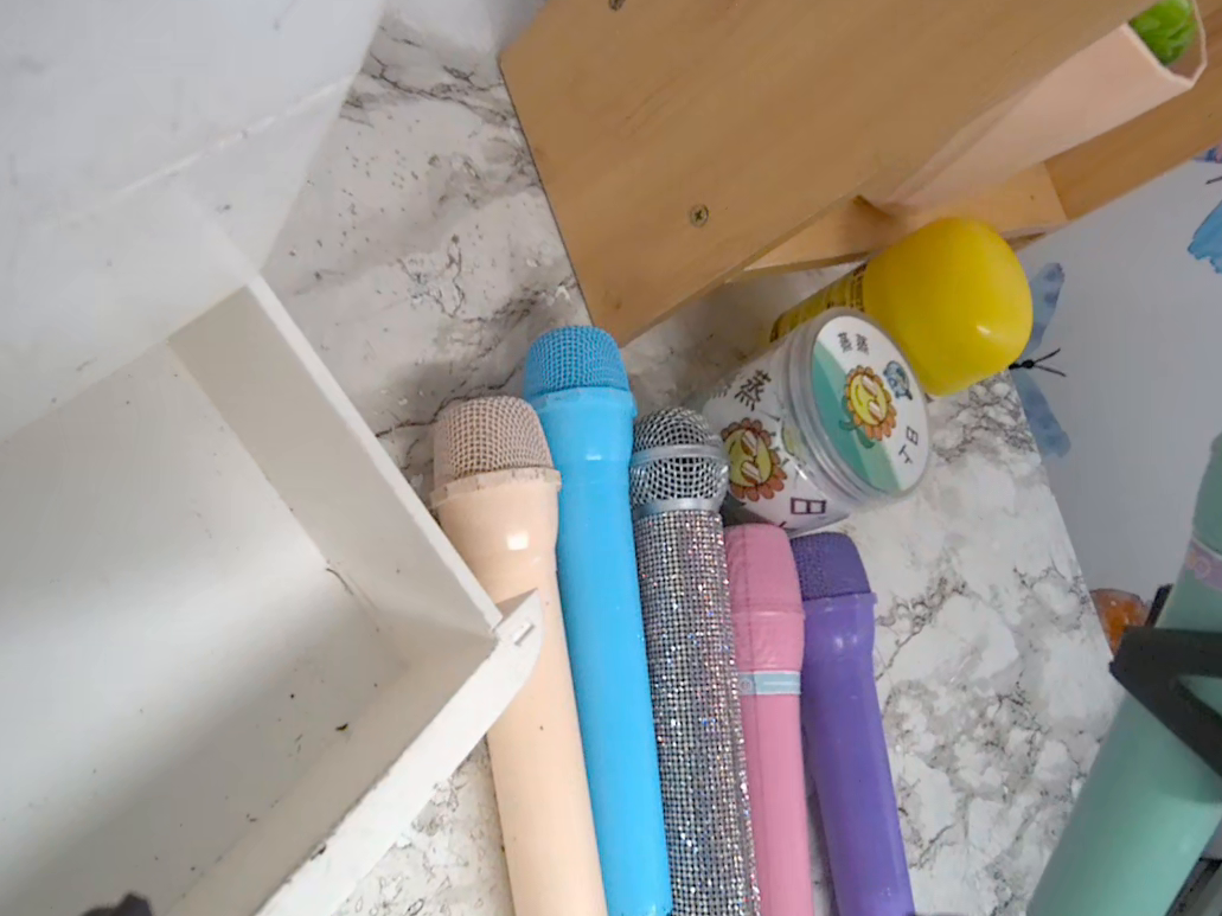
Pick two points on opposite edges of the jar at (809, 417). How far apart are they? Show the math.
Physical size ≈ 7.4 cm
Edges: (771, 344), (859, 511)
Size in pixels = sqrt((859 - 771)^2 + (511 - 344)^2) = 189 px
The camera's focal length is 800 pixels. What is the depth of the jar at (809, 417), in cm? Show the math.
Distance from the camera = focal length * physical size / size in pixels = 800 * 7.4 / 189 = 31.3 cm
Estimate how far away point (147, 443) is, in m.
0.264
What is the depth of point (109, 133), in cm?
11.3
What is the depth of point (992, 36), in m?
0.228
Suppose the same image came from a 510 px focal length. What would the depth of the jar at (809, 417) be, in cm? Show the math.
Distance from the camera = focal length * physical size / size in pixels = 510 * 7.4 / 189 = 20.0 cm
